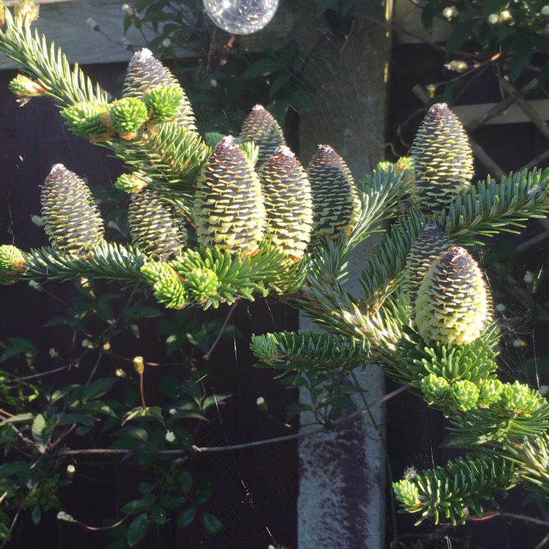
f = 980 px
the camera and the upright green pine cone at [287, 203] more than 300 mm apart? Yep
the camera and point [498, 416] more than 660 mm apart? Nope
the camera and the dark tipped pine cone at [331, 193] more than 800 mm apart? Nope
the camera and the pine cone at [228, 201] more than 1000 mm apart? Nope
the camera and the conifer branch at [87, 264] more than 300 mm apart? Yep
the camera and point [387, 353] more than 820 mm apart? Nope
